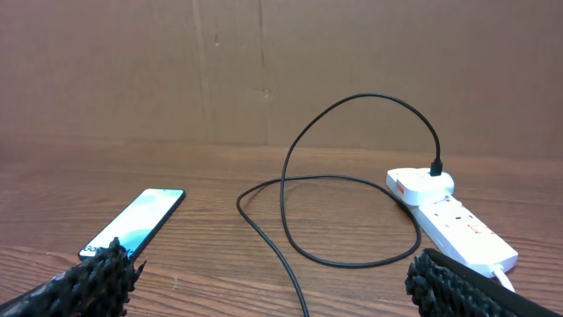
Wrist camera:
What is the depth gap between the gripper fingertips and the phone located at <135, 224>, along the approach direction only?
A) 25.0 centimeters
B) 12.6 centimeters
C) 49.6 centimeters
A
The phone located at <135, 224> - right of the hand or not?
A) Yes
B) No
B
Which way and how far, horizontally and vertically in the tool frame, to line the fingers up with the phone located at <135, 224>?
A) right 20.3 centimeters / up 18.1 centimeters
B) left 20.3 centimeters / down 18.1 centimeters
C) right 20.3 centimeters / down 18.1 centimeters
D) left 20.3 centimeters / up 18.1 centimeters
B
